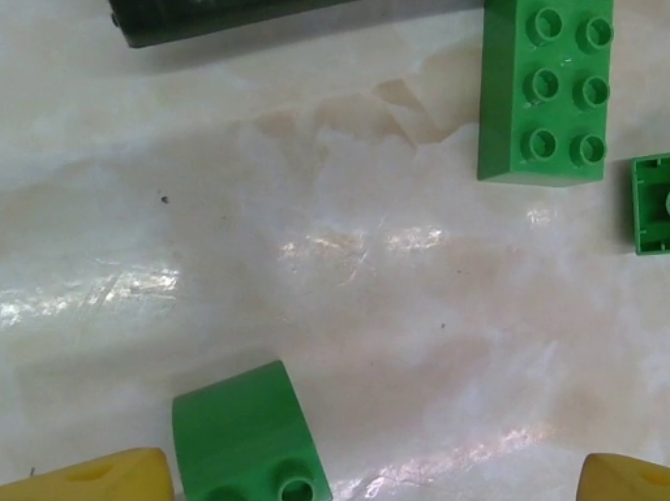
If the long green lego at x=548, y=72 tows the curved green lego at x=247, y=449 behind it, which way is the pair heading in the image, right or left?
right
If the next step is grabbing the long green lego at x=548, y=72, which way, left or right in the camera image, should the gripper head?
right
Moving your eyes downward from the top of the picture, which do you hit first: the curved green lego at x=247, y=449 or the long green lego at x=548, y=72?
the long green lego
